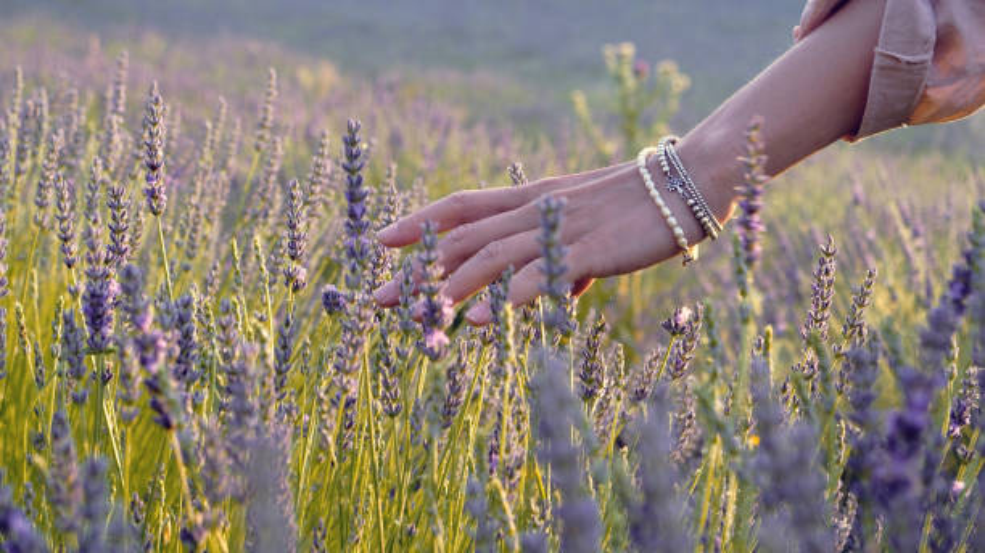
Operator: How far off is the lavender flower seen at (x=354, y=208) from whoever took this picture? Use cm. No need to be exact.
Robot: 60 cm.
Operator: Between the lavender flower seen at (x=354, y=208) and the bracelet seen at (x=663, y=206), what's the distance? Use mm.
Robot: ~201 mm
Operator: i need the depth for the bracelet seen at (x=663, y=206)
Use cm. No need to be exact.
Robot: The bracelet seen at (x=663, y=206) sits about 72 cm away.
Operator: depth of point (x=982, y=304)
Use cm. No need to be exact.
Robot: 50 cm, roughly.
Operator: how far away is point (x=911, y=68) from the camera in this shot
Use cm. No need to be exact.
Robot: I'd estimate 70 cm.
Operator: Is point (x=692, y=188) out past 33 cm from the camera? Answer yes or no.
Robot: yes
